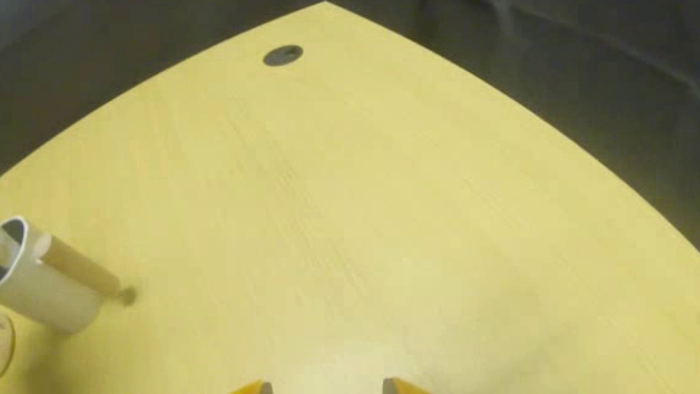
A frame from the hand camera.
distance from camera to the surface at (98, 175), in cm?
41.7 cm

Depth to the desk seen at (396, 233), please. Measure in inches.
11.6 in

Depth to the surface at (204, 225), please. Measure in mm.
333 mm

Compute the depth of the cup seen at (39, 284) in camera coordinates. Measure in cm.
22.7 cm

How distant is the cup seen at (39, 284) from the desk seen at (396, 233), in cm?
28.7 cm

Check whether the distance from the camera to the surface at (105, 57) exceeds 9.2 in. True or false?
true

